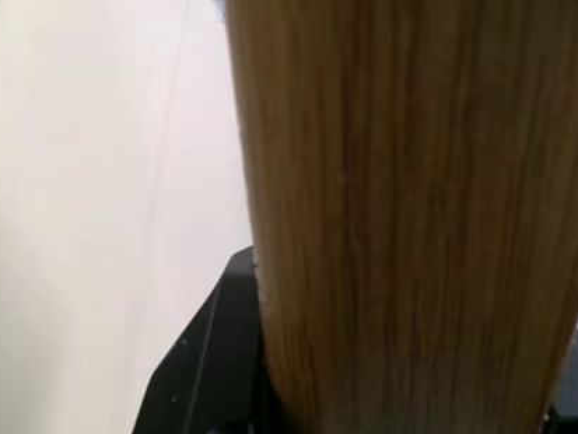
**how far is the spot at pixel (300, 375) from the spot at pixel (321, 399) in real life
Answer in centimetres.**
0.3 cm

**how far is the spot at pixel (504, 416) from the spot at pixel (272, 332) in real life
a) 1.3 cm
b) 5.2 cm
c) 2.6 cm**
c)

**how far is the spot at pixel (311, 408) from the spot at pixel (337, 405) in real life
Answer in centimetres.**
0.3 cm

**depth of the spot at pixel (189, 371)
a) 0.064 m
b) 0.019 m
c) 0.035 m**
a)

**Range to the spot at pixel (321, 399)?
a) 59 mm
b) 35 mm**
a)

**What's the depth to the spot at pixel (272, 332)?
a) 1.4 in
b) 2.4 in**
b)

